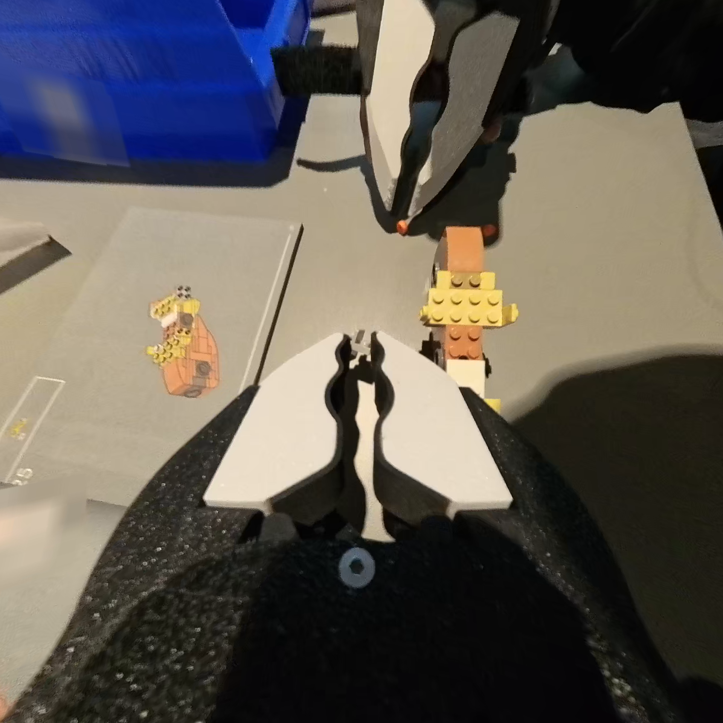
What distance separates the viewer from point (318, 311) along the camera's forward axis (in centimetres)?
18.2

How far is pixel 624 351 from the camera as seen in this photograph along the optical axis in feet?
0.543

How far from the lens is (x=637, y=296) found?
17.8cm

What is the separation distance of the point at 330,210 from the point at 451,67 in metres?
0.099

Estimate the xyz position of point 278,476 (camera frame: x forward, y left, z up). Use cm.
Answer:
(6.7, 1.9, -2.6)

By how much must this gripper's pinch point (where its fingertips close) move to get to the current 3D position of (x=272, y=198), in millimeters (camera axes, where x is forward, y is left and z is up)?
(76, 64, 107)

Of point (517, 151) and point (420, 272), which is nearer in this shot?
point (420, 272)

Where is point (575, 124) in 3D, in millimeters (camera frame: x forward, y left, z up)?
(235, -166, 183)

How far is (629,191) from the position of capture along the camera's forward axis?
0.207m

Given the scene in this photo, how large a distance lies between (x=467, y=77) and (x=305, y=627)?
21.8 centimetres

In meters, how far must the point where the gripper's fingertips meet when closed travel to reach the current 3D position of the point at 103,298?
0.168

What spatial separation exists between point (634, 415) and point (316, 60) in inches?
10.36

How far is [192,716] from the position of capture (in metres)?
0.036

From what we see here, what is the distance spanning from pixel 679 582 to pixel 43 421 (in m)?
0.307

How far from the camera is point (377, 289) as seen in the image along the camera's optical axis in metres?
0.186

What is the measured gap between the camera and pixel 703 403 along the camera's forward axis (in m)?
0.153

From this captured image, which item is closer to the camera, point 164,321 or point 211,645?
point 211,645

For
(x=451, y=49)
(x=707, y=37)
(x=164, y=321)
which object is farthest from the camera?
(x=707, y=37)

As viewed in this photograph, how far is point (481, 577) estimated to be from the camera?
1.89 inches

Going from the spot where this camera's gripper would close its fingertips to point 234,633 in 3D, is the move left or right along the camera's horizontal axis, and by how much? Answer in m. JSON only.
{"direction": "left", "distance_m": 0.017}

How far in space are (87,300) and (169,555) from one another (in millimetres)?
204

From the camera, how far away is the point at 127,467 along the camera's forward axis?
148mm

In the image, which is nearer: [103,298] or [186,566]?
[186,566]

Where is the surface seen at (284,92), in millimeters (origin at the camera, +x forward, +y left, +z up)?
(192, 49, 171)

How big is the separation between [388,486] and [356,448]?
0.084m

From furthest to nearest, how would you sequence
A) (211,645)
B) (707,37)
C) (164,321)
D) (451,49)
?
1. (707,37)
2. (164,321)
3. (451,49)
4. (211,645)

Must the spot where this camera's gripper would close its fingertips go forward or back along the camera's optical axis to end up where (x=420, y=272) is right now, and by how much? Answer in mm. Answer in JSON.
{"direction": "forward", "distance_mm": 47}
